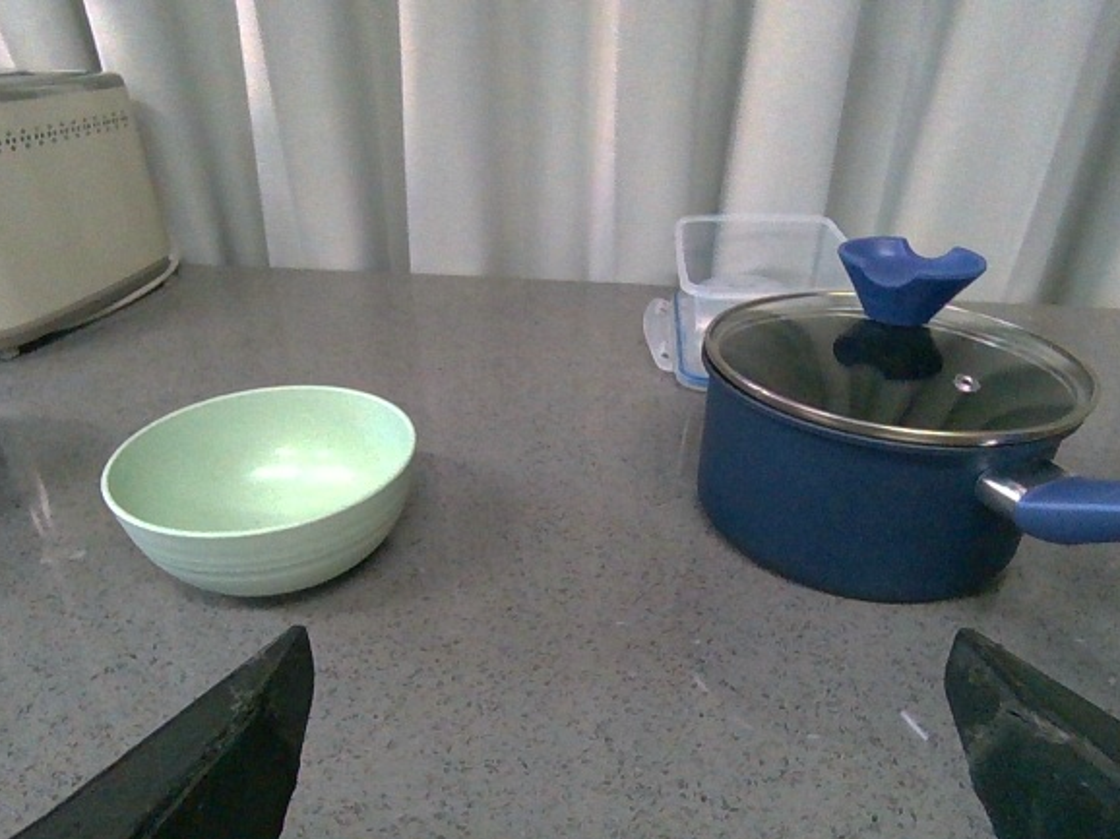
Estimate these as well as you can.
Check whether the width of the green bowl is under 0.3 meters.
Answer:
yes
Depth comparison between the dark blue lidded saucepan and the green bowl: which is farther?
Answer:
The green bowl is farther.
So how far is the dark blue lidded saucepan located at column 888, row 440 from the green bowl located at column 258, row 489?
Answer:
Estimated: 0.304 meters.
